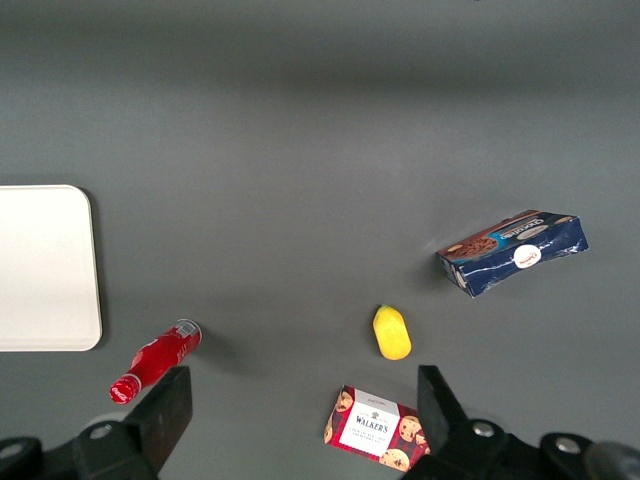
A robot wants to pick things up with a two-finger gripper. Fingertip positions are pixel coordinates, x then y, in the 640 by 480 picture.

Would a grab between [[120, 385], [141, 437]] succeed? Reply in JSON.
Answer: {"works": false, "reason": "finger_hits_object"}

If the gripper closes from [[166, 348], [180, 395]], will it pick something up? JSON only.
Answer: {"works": false, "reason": "misses"}

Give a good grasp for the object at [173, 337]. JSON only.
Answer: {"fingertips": [[125, 361], [152, 388]]}

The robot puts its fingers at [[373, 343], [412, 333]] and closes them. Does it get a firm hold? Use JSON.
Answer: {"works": true}

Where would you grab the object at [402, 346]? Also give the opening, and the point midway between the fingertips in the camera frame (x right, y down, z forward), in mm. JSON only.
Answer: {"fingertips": [[369, 336], [411, 324]], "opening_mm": 66, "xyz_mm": [100, 138, 588]}

